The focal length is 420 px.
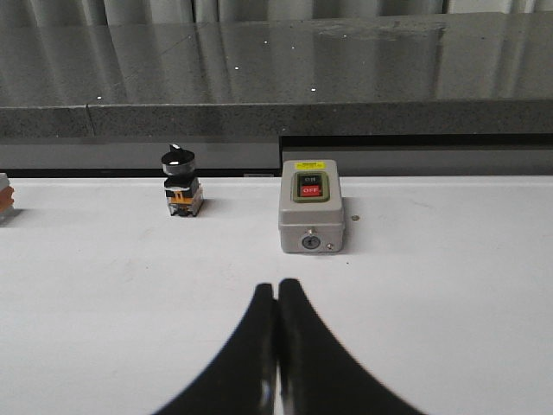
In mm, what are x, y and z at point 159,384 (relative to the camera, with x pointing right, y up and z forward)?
(-76, -125, 287)

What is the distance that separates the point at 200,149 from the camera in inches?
20.88

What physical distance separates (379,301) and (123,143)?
365 mm

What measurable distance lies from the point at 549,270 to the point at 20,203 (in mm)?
551

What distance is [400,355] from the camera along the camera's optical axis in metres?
0.297

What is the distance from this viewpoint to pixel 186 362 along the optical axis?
0.987 feet

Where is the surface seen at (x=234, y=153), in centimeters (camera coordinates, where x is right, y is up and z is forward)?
(-4.9, 5.5, 53.1)

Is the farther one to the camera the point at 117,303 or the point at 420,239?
the point at 420,239

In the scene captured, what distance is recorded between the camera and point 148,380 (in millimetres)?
289

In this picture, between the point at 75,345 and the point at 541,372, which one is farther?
the point at 75,345

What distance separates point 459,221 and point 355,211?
4.04 inches

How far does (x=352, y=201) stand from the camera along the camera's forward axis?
47.5 centimetres

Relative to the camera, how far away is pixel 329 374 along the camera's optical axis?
0.231ft

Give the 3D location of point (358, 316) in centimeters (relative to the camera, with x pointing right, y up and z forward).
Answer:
(6.5, -9.2, 33.0)

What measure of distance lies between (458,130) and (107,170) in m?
0.429

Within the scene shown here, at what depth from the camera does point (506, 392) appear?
0.270 meters

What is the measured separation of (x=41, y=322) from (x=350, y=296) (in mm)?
247

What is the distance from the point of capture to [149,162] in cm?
54.5

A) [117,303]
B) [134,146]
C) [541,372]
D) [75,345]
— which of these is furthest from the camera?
[134,146]

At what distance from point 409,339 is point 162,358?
0.581 ft

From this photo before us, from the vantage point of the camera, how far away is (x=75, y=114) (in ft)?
1.640

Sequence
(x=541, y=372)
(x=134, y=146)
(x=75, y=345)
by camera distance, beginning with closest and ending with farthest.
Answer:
1. (x=541, y=372)
2. (x=75, y=345)
3. (x=134, y=146)

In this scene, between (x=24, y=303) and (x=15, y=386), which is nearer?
(x=15, y=386)
